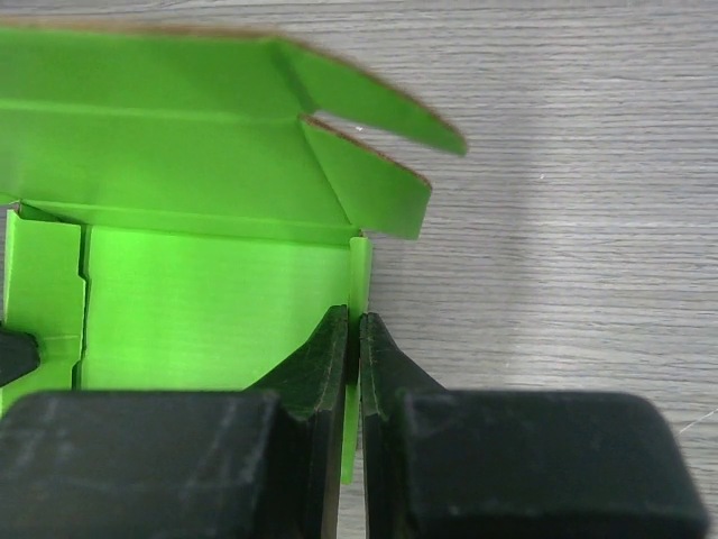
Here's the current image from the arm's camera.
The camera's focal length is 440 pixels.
The camera sees point column 198, row 55 at a depth of 0.07 m.
Point column 594, row 268 appears at a camera distance of 0.16 m.
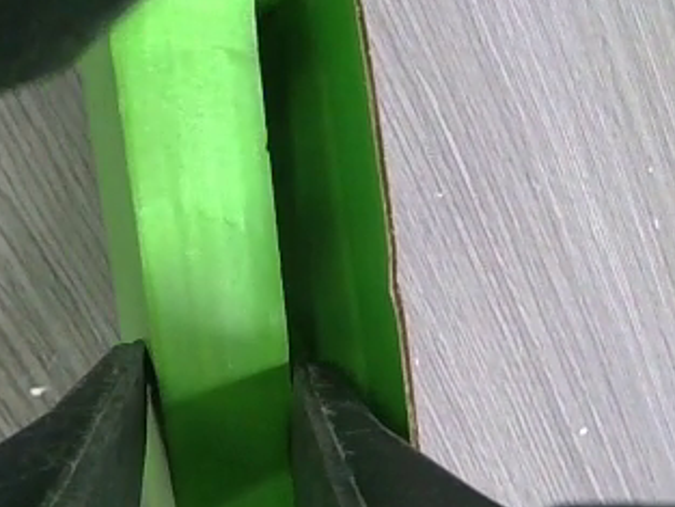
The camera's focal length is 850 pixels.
The camera sees point column 671, row 329 at a depth of 0.36 m.
Point column 244, row 376 appears at a camera distance of 0.14 m.
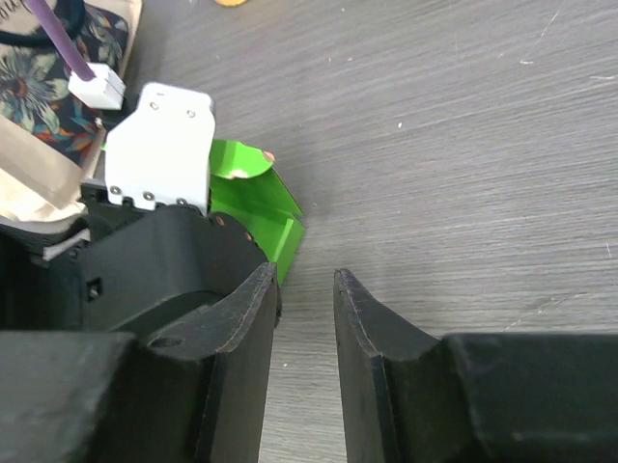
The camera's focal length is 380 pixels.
The camera sees point column 285, row 145 at a depth of 0.34 m.
Point column 203, row 250 appears at a camera distance of 0.15 m.
